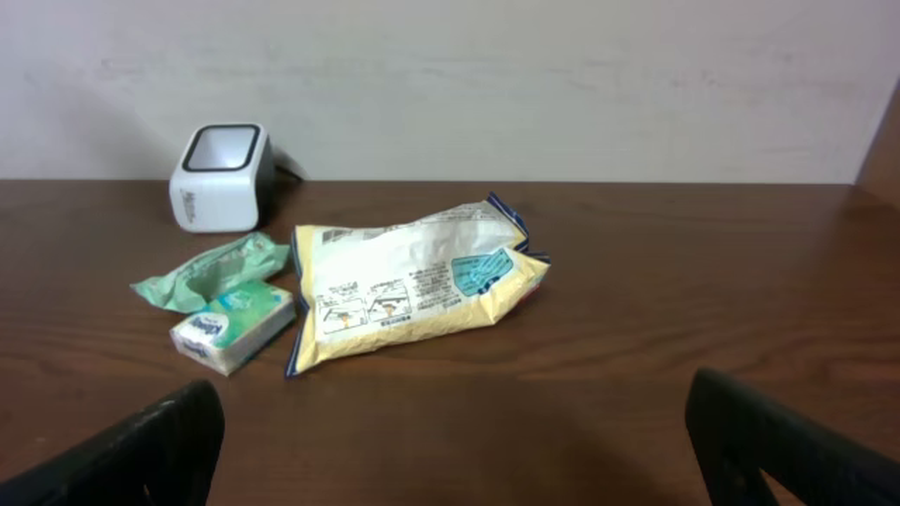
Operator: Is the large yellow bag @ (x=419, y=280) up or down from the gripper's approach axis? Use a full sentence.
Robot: In the end effector's frame, the vertical direction toward the large yellow bag @ (x=419, y=280) is down.
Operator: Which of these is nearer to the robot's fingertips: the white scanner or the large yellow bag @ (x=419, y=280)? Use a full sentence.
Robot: Of the white scanner and the large yellow bag, the manipulator's fingertips sit nearer to the large yellow bag.
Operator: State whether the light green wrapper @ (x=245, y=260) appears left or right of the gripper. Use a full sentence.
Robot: In the photo, the light green wrapper @ (x=245, y=260) is found to the left of the gripper.
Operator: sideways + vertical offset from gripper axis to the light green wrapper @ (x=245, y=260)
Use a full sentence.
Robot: The sideways and vertical offset from the gripper's axis to the light green wrapper @ (x=245, y=260) is 0.175 m left and 0.100 m down.
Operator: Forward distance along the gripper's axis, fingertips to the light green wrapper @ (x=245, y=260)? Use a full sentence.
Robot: Counting only the direction the gripper points, the light green wrapper @ (x=245, y=260) is ahead of the jaw tips by 0.281 m.
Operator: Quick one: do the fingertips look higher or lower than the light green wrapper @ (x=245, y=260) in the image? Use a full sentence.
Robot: In the image, the fingertips appear lower than the light green wrapper @ (x=245, y=260).
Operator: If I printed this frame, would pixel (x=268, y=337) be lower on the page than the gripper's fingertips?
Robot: No.
